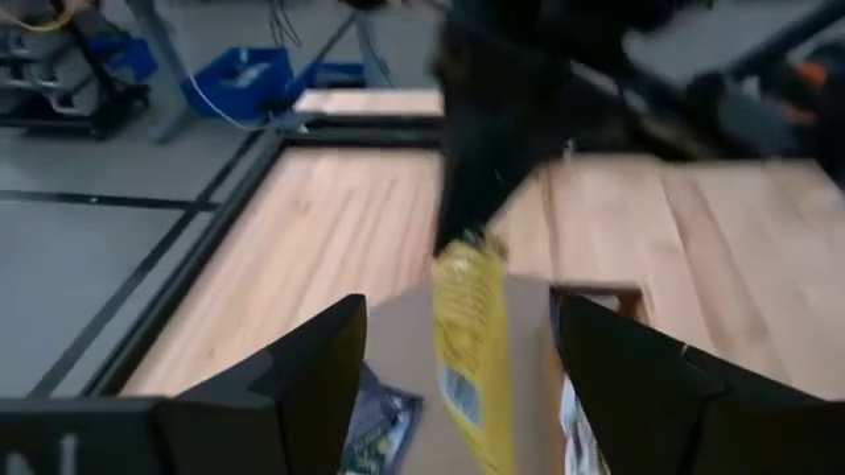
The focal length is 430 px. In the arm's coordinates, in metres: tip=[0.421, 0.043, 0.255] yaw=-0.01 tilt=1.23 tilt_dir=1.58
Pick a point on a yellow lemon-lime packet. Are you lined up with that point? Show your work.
Yellow lemon-lime packet: at (470, 314)
Where the gripper would land if lowered straight down: (467, 405)
Gap right in the image ≈ 0.003 m
Gap up in the image ≈ 0.019 m
Image right, in the arm's axes = (cos(yaw), sin(yaw)) = (cos(-0.01), sin(-0.01)) = (1.000, -0.010)
Image up, in the arm's axes = (-sin(yaw), cos(yaw)) = (0.010, 1.000)
Move = gap right × image right + gap up × image up = 0.003 × (1.000, -0.010) + 0.019 × (0.010, 1.000) = (0.003, 0.019) m
Goal = tip + move = (0.421, 0.043) + (0.003, 0.019) = (0.424, 0.062) m
Length of the move = √(0.003² + 0.019²) = 0.019 m
Lined up (within 0.02 m)? 0.019 < 0.02, so yes
